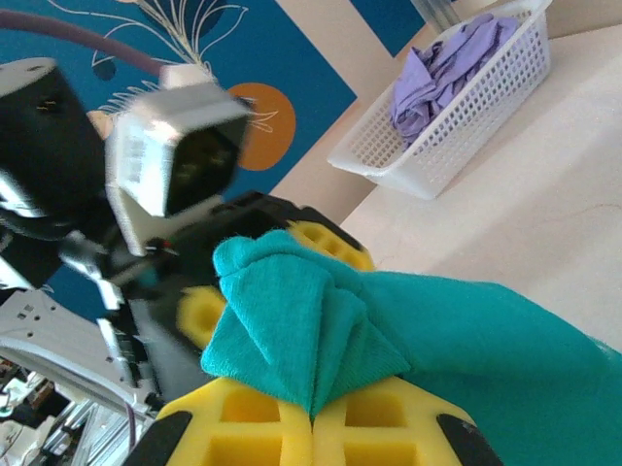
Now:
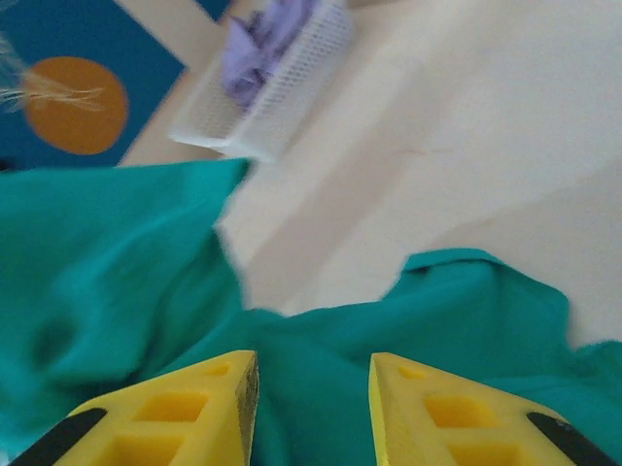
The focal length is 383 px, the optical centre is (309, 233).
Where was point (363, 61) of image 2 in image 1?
[559, 96]
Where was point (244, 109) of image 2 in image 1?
[407, 141]
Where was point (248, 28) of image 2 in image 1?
[426, 59]
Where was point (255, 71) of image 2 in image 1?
[426, 103]
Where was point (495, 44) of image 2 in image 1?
out of view
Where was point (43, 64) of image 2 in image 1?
[235, 89]
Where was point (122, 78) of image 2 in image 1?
[296, 103]
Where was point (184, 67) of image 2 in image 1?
[356, 98]
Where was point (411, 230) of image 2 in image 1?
[606, 309]
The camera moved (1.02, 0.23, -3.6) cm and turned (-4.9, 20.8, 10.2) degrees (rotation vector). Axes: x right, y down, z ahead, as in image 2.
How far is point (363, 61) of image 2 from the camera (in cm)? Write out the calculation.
In image 1: (559, 96)
Lens distortion: small
With the camera's turn undone = (559, 96) rotated by (4.9, -20.8, -10.2) degrees = (372, 53)
Parallax in x = 372 - 363 = 9 px, too small to triangulate
Depth by eye ≈ 62.0 cm
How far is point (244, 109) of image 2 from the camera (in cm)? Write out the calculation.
In image 1: (407, 141)
Lens distortion: small
With the camera's turn undone = (407, 141) rotated by (4.9, -20.8, -10.2) degrees = (246, 104)
Parallax in y = 104 - 109 = -5 px, too small to triangulate
Depth by eye ≈ 74.2 cm
